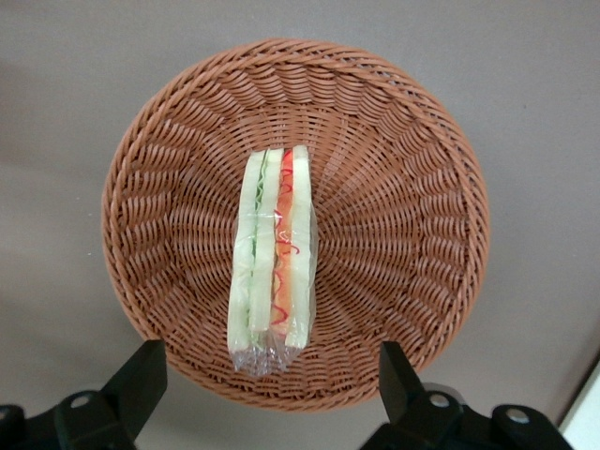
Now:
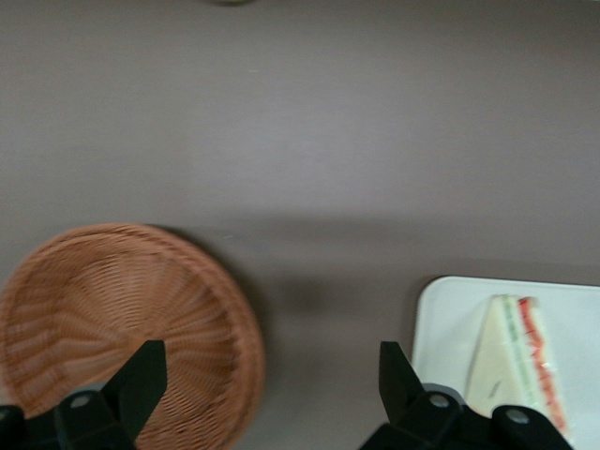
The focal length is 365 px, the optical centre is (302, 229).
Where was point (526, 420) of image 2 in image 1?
on the gripper
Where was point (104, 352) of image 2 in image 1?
hidden
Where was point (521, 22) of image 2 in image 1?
out of view
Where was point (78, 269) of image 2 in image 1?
[235, 110]
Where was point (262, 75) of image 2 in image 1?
out of view
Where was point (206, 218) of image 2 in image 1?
[429, 81]
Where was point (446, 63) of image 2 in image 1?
out of view
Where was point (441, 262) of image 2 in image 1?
out of view
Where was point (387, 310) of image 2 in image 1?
out of view
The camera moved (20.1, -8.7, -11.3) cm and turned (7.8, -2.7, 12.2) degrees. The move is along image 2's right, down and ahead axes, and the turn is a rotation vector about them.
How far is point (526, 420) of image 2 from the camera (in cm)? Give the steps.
Match in image 1: it moves with the camera, so can't triangulate
Depth ~ 9.2 cm
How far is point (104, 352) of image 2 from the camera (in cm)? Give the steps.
Match in image 1: hidden, so can't triangulate
Depth ~ 42.7 cm
